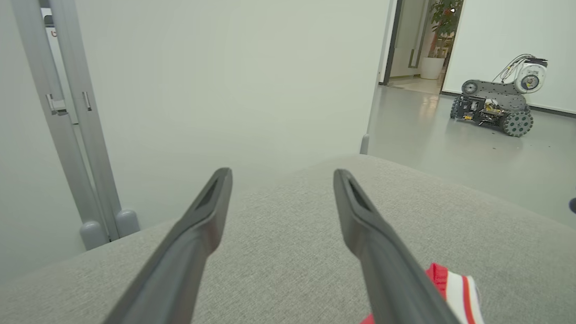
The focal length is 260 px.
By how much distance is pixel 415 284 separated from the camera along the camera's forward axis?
2.48 inches

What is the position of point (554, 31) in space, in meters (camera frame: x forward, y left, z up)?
(2.491, -2.621, 1.290)

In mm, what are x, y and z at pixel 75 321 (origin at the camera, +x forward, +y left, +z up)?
(191, 173, -131)

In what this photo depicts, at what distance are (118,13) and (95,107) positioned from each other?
174 millimetres

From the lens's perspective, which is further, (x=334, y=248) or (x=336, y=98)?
(x=336, y=98)

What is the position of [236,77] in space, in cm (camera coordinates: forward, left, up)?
(63.3, 12.9, 21.0)

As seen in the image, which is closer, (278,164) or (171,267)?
(171,267)

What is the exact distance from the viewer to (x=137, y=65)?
1.566 ft

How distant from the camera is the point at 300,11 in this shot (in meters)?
0.702

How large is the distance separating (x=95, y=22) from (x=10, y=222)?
1.261 ft

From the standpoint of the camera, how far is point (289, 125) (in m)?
0.816

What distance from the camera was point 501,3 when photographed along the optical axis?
271.0cm

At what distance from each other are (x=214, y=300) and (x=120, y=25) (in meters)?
0.491

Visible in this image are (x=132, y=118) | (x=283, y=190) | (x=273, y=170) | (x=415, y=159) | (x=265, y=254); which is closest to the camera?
(x=265, y=254)

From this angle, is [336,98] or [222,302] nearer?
[222,302]

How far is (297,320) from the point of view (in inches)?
8.21

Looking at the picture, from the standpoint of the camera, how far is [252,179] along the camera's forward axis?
780 millimetres

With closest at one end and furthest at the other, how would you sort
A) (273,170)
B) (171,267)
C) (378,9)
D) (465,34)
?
(171,267) → (273,170) → (378,9) → (465,34)

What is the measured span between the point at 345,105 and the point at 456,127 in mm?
2320

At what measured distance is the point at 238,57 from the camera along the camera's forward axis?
61.9cm

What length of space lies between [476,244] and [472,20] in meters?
3.595

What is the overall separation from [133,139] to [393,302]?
1.888 ft

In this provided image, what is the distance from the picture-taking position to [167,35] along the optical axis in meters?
0.498
